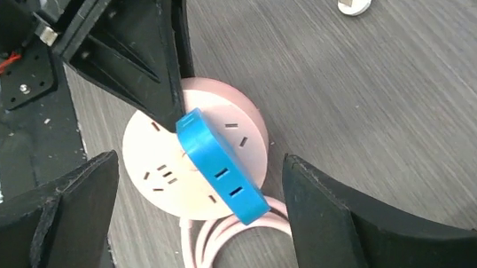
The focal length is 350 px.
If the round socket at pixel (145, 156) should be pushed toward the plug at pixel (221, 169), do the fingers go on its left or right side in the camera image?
left
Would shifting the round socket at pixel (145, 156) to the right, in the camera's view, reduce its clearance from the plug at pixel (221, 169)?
yes
